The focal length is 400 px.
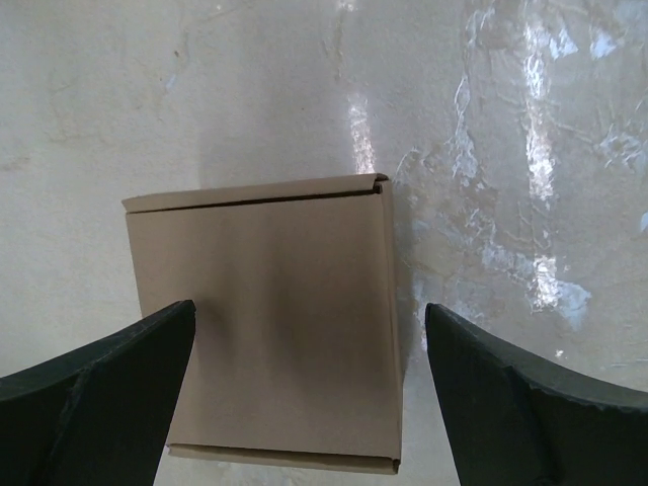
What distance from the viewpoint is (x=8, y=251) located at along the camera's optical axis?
0.248 metres

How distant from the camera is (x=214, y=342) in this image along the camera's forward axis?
0.504ft

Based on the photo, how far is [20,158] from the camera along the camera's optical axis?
0.233m

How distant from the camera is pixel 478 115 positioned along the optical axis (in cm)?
17.8

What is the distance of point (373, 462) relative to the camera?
150 millimetres

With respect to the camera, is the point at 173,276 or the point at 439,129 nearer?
the point at 173,276

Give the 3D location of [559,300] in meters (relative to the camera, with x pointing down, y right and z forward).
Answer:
(0.025, 0.108, 0.184)

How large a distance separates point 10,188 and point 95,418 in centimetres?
22.5

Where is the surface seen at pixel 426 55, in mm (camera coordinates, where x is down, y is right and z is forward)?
(-87, 44, 178)

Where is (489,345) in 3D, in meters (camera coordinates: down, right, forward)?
(0.025, 0.040, 0.099)

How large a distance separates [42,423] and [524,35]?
8.15 inches

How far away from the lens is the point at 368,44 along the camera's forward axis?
0.597 feet

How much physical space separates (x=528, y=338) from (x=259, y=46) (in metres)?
0.194

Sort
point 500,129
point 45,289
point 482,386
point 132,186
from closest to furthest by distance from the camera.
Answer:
point 482,386, point 500,129, point 132,186, point 45,289

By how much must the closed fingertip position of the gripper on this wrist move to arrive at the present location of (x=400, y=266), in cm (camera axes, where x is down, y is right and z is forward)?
(-1.4, 4.3, 4.9)

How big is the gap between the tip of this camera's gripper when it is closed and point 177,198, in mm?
65

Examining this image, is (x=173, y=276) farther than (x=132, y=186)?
No

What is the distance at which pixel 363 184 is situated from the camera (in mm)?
133

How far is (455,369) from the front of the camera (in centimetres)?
11.4

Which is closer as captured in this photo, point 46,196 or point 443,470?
point 443,470

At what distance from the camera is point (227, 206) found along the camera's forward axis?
14.4 centimetres

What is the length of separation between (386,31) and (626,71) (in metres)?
0.102

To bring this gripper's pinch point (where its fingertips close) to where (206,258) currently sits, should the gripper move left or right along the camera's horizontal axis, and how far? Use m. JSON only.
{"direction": "left", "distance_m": 0.039}

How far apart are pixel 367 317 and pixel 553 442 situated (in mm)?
79

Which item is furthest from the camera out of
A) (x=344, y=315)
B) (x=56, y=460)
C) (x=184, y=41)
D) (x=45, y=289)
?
(x=45, y=289)

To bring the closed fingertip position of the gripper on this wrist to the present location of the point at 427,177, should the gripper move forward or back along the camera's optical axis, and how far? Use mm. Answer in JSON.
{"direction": "forward", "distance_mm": 39}

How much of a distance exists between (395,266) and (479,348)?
3.98 inches
